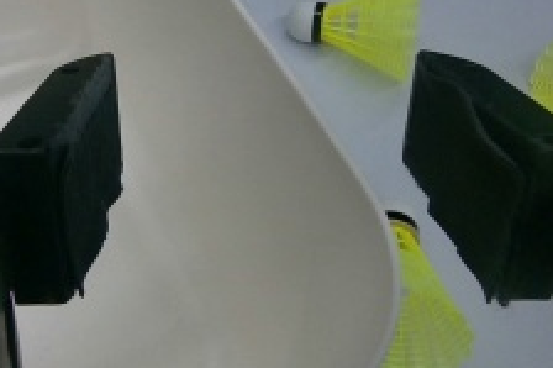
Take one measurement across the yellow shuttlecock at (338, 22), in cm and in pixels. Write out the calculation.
Real size ≈ 7.7 cm
Endpoints: (290, 17), (415, 30)
Size in pixels = √((415 - 290)² + (30 - 17)²) = 126 px
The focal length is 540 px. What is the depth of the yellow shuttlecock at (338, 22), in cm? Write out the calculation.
Depth = focal length · real size / size in pixels = 540 · 7.7 / 126 = 33.0 cm
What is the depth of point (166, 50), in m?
0.215
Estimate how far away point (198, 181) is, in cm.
23.1
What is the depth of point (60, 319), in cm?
23.7
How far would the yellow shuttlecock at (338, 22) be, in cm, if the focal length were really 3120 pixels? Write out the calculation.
Depth = focal length · real size / size in pixels = 3120 · 7.7 / 126 = 190.7 cm
